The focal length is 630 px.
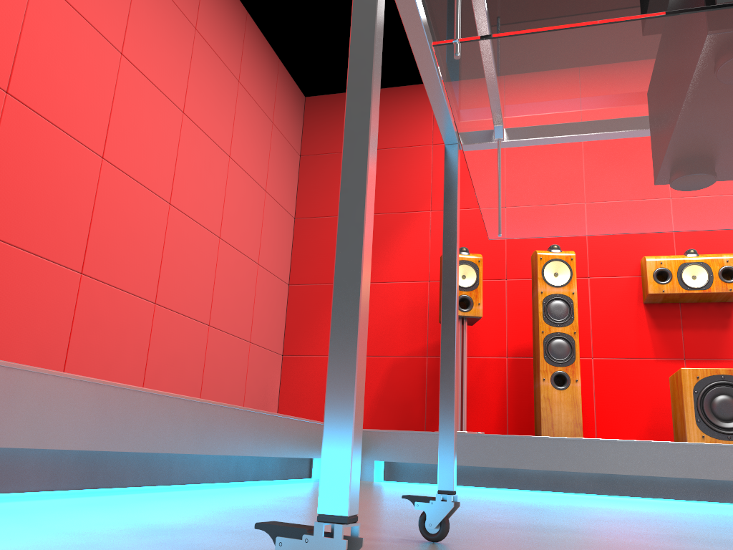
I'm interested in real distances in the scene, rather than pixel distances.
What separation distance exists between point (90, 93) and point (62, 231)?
0.60 m

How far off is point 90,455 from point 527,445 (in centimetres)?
203

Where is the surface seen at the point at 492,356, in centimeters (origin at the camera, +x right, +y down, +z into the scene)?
(78, 51, 395)

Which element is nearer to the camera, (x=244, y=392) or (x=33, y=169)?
(x=33, y=169)

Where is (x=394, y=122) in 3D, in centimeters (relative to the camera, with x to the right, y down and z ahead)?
(20, -111, 461)

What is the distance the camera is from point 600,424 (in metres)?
3.67

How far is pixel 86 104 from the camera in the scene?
255 centimetres

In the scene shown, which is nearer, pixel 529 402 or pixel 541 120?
pixel 541 120

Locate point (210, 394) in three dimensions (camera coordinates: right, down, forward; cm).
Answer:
(-84, 64, 341)

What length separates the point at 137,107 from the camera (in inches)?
113

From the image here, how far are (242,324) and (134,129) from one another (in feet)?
4.50

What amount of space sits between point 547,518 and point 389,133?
137 inches

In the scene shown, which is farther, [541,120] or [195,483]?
[195,483]

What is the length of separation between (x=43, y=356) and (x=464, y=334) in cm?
210

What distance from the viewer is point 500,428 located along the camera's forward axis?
12.5 ft

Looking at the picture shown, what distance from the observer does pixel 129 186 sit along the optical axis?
2.80m

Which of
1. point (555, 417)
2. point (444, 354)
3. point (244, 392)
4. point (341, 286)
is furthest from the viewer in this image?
point (244, 392)

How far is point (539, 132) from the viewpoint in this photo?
2.32 ft

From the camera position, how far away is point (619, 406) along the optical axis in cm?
367

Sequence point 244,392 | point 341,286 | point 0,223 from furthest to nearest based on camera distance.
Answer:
point 244,392 > point 0,223 > point 341,286

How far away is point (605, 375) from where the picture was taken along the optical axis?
12.3 feet

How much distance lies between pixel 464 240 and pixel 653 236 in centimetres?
115

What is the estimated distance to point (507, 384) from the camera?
12.7ft
